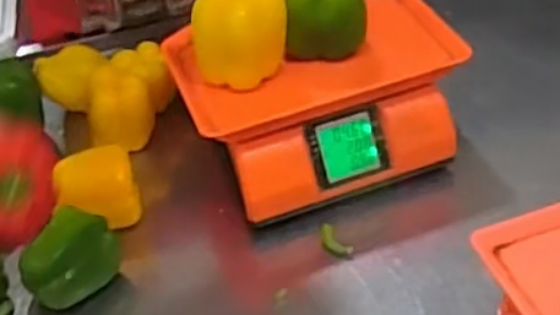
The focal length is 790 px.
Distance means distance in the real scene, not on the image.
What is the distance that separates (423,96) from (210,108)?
0.711 ft

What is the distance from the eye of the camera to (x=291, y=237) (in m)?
0.805

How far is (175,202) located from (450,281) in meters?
0.381

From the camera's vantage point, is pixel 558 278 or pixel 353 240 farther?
pixel 353 240

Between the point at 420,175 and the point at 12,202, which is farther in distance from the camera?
the point at 420,175

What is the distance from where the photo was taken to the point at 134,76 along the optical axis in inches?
35.15

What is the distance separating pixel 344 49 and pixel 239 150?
0.487ft

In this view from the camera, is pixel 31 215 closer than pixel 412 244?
Yes

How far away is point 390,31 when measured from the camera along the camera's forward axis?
0.831 m

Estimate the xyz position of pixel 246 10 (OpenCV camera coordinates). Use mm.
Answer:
(-31, -137, 746)

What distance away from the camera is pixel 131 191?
2.626ft

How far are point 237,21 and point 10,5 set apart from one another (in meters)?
0.541

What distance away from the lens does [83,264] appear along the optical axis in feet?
2.433

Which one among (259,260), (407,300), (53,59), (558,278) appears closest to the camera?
(558,278)

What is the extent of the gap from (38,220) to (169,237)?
1.128ft

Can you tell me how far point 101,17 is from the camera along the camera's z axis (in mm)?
1051

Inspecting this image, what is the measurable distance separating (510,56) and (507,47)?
0.021 m

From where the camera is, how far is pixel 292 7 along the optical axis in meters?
0.788

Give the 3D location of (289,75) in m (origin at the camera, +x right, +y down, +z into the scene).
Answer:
(0.010, -0.083, 0.802)

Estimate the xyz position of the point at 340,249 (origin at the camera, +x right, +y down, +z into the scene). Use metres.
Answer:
(0.059, 0.090, 0.774)

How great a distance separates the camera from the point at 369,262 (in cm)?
76.4

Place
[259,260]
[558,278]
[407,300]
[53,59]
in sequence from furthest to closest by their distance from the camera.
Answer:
[53,59] > [259,260] > [407,300] > [558,278]

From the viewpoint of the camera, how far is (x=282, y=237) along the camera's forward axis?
80.3 centimetres
